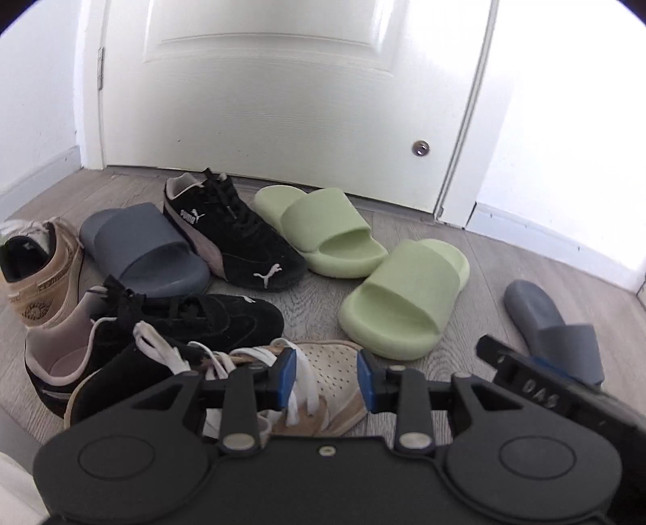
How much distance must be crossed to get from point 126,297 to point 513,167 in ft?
2.077

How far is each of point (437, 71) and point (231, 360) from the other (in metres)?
0.517

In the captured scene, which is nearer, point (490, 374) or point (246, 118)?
point (490, 374)

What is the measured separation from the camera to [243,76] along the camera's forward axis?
16.97 inches

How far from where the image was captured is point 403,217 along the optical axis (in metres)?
0.557

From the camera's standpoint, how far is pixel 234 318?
0.824 ft

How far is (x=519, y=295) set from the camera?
383 mm

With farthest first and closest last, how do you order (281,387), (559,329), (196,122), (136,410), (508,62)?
(196,122) > (508,62) > (559,329) > (281,387) > (136,410)

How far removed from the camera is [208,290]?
1.079ft

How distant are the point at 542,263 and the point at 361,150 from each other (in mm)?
461

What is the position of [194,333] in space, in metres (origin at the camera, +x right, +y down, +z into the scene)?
(-0.104, 0.041, 0.215)

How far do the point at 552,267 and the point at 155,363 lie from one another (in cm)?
72.4

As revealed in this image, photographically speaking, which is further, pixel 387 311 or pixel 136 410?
pixel 387 311

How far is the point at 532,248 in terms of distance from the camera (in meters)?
0.568

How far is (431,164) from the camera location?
50.3 cm

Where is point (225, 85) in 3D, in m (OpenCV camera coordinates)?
(-0.189, -0.356, 0.442)

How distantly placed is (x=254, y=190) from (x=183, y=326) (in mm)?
382

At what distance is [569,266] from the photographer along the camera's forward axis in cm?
57.4

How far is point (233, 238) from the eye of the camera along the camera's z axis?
13.09 inches

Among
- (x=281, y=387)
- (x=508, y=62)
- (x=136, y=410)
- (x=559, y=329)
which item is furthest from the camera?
(x=508, y=62)

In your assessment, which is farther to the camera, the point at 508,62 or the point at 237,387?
the point at 508,62

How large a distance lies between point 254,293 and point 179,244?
0.106 m

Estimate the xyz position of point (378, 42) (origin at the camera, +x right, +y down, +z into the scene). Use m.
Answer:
(0.080, -0.392, 0.375)
